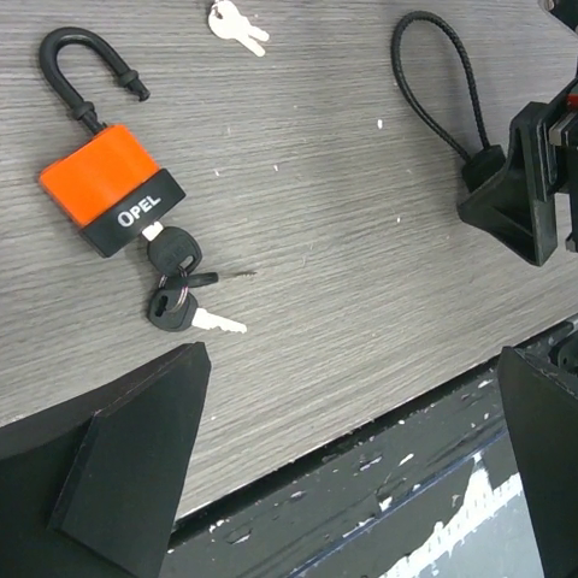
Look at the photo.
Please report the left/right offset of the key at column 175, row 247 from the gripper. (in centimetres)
8.3 cm to the left
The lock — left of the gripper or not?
Yes
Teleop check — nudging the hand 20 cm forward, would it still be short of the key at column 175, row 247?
No
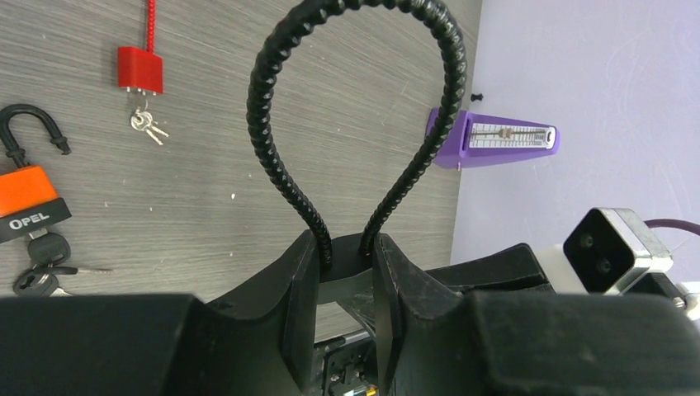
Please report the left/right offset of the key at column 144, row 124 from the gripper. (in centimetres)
17.3 cm to the left
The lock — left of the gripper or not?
Yes
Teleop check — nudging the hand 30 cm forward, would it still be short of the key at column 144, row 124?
No
